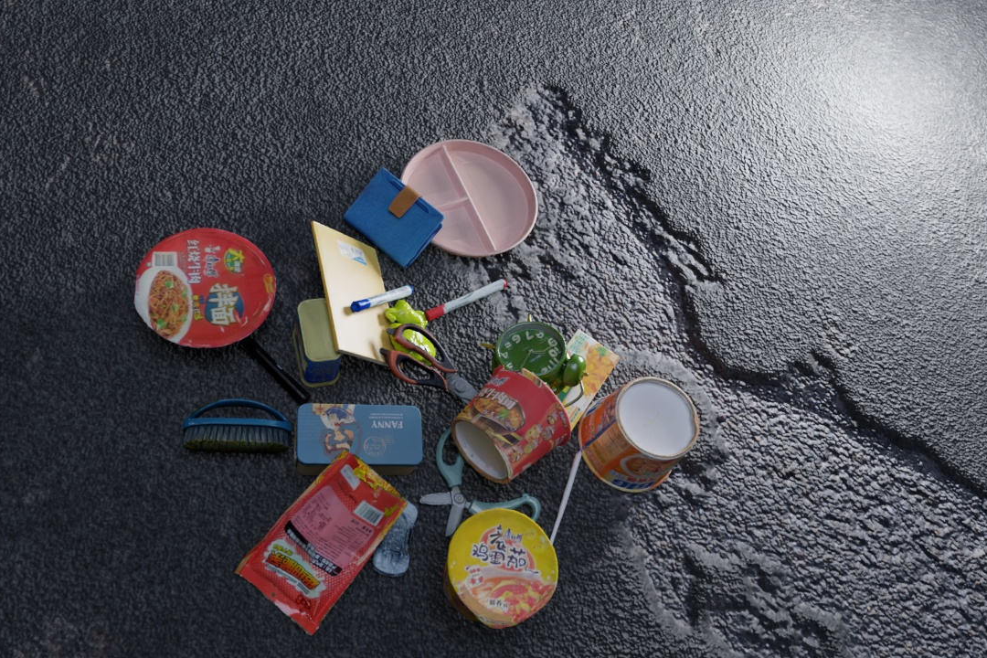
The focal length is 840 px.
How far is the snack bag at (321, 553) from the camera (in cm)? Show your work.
Edges: (382, 477), (274, 604)
Real span across the line of sight ≈ 20.8 cm
Span in pixels = √((382 − 274)² + (604 − 477)²) = 167 px
Depth = focal length × real span ÷ span in pixels = 840 × 20.8 ÷ 167 = 104.6 cm
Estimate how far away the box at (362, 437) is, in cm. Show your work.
Edges: (295, 439), (422, 439)
Real span across the line of sight ≈ 17.2 cm
Span in pixels = 422 − 295 = 127 px
Depth = focal length × real span ÷ span in pixels = 840 × 17.2 ÷ 127 = 113.8 cm
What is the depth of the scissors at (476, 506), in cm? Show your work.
Edges: (439, 438), (538, 519)
Real span across the line of sight ≈ 17.7 cm
Span in pixels = √((538 − 439)² + (519 − 438)²) = 128 px
Depth = focal length × real span ÷ span in pixels = 840 × 17.7 ÷ 128 = 116.2 cm
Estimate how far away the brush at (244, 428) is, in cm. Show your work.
Edges: (182, 424), (292, 426)
Real span across the line of sight ≈ 14.6 cm
Span in pixels = √((292 − 182)² + (426 − 424)²) = 110 px
Depth = focal length × real span ÷ span in pixels = 840 × 14.6 ÷ 110 = 111.5 cm
